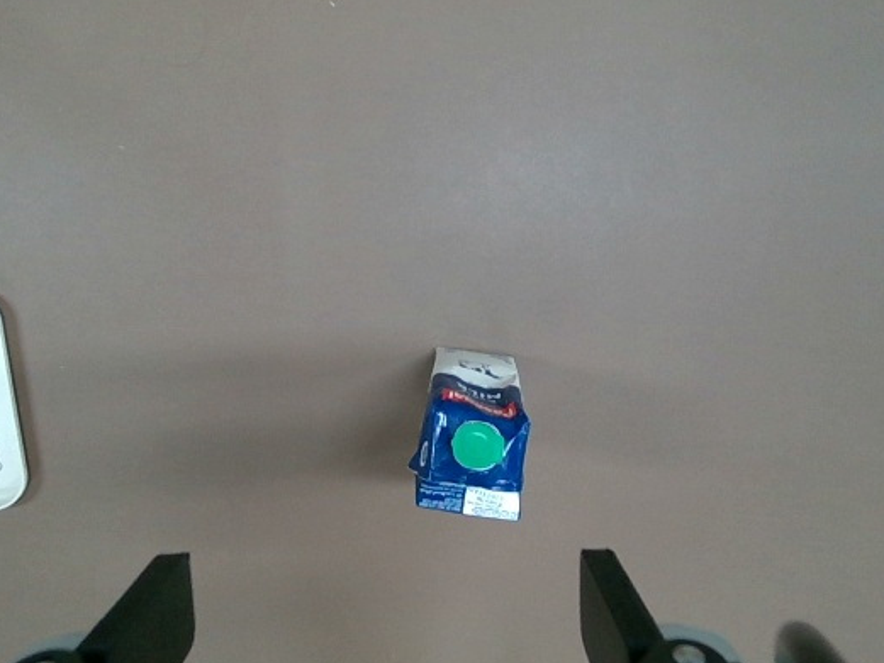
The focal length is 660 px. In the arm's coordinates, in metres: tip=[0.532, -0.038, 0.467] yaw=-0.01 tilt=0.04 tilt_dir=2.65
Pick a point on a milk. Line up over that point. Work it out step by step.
Milk: pixel (470, 456)
Going straight down, the gripper lands at: (432, 337)
Error right in the image ~ 0.030 m
Error up in the image ~ -0.056 m
Image right, in the arm's axes = (cos(yaw), sin(yaw)) = (cos(-0.01), sin(-0.01)) = (1.000, -0.010)
Image up, in the arm's axes = (-sin(yaw), cos(yaw)) = (0.010, 1.000)
Move = error right * image right + error up * image up = 0.030 * (1.000, -0.010) + (-0.056) * (0.010, 1.000) = (0.029, -0.056) m
New position = tip + move = (0.532, -0.038) + (0.029, -0.056) = (0.561, -0.094) m
Length of the move = sqrt(0.029**2 + (-0.056)**2) = 0.063 m
Lined up before the move (within 0.02 m)? 0.063 >= 0.02, so no
